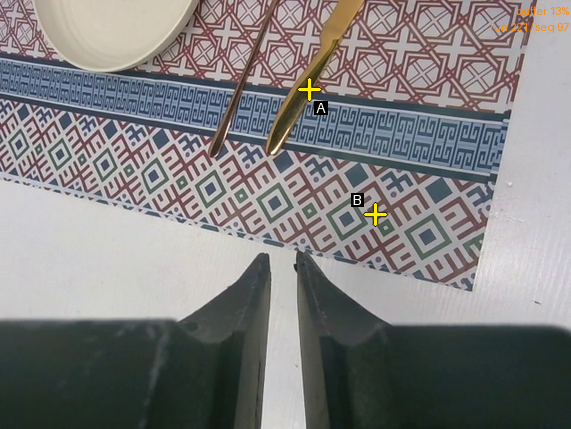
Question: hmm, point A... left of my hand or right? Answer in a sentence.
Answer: Relative to the end effector, point A falls on the right.

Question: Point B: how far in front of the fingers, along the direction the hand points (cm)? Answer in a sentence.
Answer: The forward distance from the fingertips along the tool axis to point B is 9.4 cm.

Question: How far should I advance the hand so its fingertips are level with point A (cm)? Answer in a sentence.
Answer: The forward distance from the fingertips along the tool axis to point A is 18.2 cm.

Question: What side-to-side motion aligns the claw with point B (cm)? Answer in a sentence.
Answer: The arm's lateral step to align the jaws with point B is 7.1 cm to the right.

